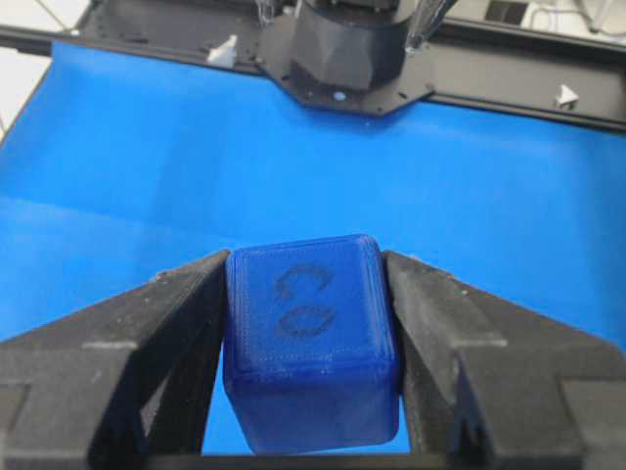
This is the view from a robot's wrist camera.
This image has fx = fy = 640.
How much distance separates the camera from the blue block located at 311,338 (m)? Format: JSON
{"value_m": 0.131}
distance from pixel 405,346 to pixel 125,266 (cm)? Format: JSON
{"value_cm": 42.2}
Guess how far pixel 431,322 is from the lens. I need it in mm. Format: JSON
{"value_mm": 108}
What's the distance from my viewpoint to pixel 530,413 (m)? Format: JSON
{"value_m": 0.078}
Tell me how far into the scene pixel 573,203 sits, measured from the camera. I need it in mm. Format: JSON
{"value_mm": 642}
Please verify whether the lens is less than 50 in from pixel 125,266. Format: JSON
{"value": true}
